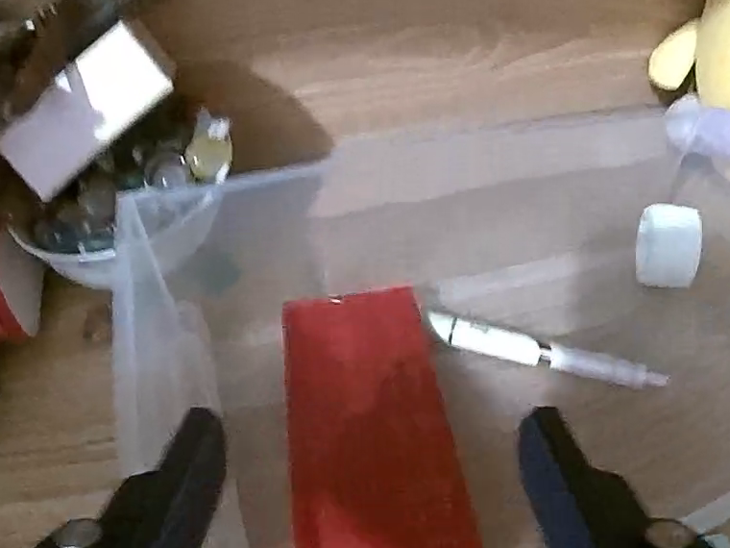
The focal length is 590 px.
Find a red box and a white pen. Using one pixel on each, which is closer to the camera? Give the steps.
Red box: at (375, 465), depth ≈ 18.4 cm
White pen: at (548, 360), depth ≈ 23.2 cm
Comparison: 18.4 < 23.2
Closer to the camera: red box
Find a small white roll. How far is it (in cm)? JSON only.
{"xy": [667, 244], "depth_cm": 24.5}
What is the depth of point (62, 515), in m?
0.191
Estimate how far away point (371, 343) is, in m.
0.225
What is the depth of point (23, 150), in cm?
20.0
